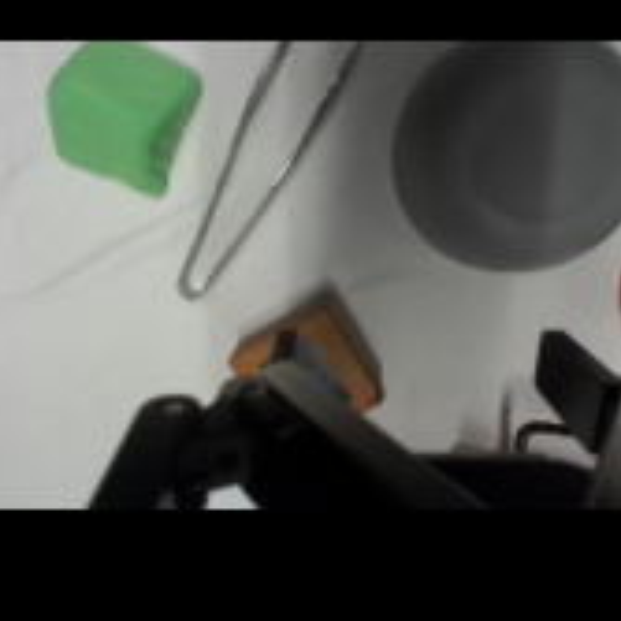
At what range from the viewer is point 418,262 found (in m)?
0.343

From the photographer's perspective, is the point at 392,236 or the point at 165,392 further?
the point at 165,392

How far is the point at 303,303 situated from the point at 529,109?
207 millimetres

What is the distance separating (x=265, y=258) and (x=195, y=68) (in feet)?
0.484

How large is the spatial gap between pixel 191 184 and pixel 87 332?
157 mm

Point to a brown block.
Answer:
(310, 347)

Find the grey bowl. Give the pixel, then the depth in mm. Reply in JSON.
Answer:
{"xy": [526, 154], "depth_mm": 262}

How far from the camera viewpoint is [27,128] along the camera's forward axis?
34.4 cm

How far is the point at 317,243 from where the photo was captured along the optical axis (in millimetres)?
347

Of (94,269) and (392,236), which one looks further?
(94,269)

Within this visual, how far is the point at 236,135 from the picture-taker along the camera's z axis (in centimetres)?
31.6

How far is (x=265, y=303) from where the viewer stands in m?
0.365

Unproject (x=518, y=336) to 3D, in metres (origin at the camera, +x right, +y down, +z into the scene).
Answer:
(0.164, 0.020, 0.351)

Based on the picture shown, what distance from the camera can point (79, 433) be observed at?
0.416 metres

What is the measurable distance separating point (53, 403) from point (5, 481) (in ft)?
0.323

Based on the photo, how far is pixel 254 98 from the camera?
310 mm

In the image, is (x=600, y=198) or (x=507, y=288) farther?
(x=507, y=288)

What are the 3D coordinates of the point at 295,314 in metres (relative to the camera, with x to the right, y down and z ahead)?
(-0.011, 0.002, 0.353)

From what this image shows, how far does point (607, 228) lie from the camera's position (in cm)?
27.5
